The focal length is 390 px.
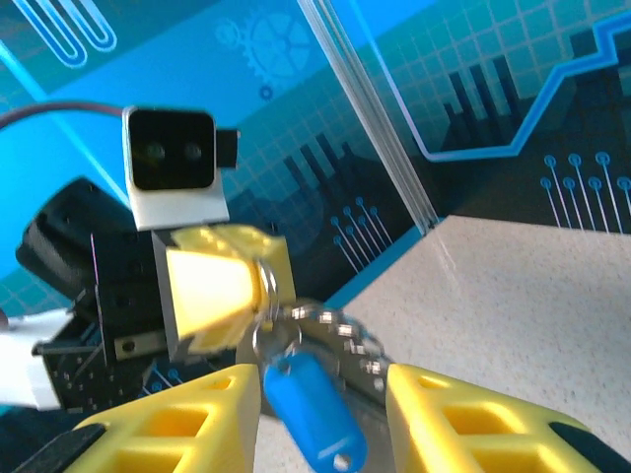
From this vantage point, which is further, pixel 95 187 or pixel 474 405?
pixel 95 187

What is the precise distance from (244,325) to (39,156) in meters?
0.645

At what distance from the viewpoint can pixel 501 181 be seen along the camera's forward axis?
0.678m

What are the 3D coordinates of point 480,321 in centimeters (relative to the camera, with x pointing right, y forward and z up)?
(23.8, 55.8, -11.8)

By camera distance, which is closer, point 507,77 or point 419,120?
point 507,77

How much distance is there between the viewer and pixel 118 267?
183mm

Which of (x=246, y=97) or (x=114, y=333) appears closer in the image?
(x=114, y=333)

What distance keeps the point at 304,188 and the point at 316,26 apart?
32.2 cm

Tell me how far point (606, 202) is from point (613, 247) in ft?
0.212

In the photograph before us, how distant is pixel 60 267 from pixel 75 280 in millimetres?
12

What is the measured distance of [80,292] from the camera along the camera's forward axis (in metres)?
0.251

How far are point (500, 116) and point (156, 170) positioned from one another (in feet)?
1.867

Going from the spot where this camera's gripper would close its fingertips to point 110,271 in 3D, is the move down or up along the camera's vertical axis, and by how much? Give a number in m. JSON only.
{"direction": "up", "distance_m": 0.020}

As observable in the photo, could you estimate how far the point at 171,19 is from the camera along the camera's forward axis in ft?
2.179

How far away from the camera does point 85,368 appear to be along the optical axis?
0.263 metres

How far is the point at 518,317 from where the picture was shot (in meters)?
0.526

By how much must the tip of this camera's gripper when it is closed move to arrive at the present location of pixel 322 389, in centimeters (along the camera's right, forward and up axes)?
(0.1, 3.3, -1.4)

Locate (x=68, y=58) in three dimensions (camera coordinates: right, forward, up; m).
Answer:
(-0.397, 0.610, 0.291)

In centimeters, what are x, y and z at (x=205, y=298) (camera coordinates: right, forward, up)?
(-4.0, 14.0, -2.1)

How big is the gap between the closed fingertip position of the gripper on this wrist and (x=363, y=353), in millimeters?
48

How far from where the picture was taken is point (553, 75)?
1.624ft

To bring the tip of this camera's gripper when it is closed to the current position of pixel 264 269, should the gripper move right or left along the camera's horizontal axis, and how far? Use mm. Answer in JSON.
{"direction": "left", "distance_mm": 20}

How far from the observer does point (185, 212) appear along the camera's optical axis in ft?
0.679

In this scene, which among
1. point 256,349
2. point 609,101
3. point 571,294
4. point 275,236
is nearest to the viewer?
point 256,349

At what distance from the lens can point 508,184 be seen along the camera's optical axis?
0.668m

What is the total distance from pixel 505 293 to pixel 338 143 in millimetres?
445

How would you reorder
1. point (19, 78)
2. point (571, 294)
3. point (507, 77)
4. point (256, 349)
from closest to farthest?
point (256, 349) → point (571, 294) → point (507, 77) → point (19, 78)
